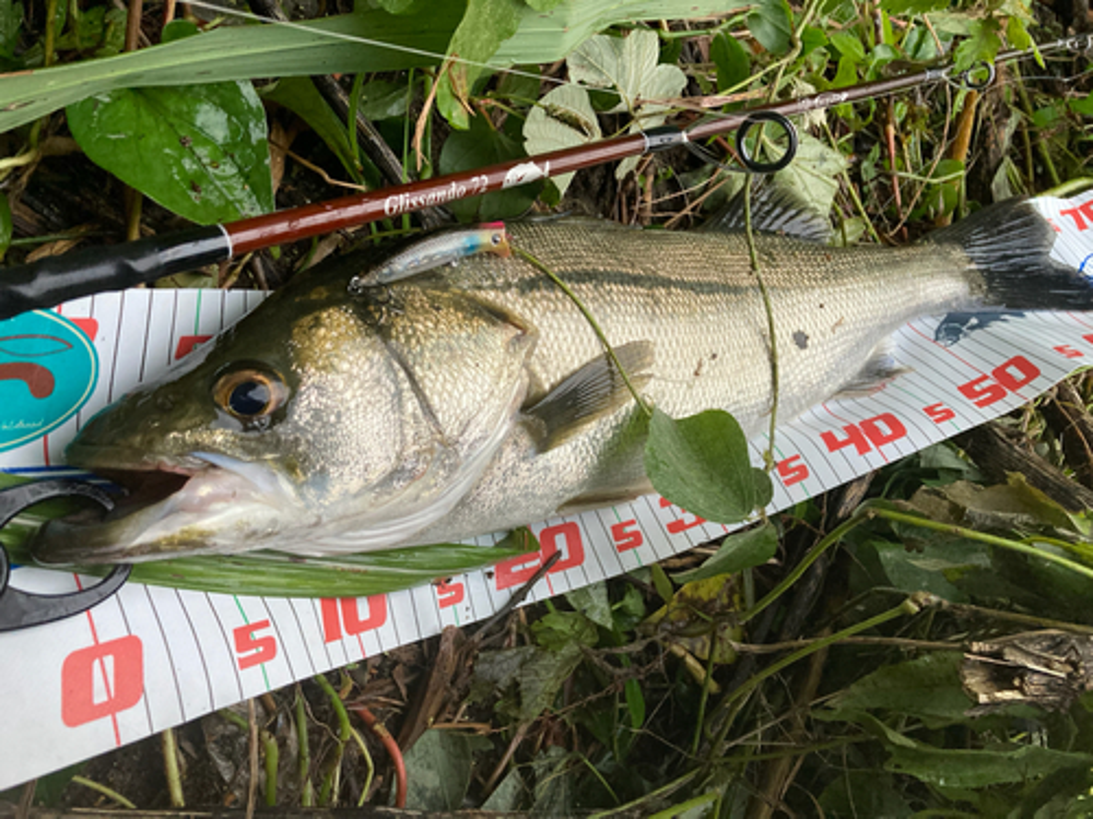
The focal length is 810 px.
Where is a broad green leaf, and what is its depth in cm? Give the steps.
Pixel: (182, 147)
Edges: (68, 112), (267, 173)
Size in pixels = √((267 - 68)² + (173 - 112)²) = 208 px
Physical size ≈ 10.5 cm
Distance = focal length · physical size / size in pixels = 810 · 10.5 / 208 = 40.9 cm
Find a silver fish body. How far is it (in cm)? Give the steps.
Pixel: (501, 372)
Edges: (46, 529), (1043, 250)
Size in pixels = √((1043 - 46)² + (529 - 250)²) = 1035 px
Physical size ≈ 53.9 cm
Distance = focal length · physical size / size in pixels = 810 · 53.9 / 1035 = 42.2 cm
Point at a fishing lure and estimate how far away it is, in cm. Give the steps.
Pixel: (436, 254)
Edges: (350, 285), (506, 232)
Size in pixels = √((506 - 350)² + (285 - 232)²) = 165 px
Physical size ≈ 8.4 cm
Distance = focal length · physical size / size in pixels = 810 · 8.4 / 165 = 41.2 cm
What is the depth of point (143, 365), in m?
0.436
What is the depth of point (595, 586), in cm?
53.2
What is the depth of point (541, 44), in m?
0.471
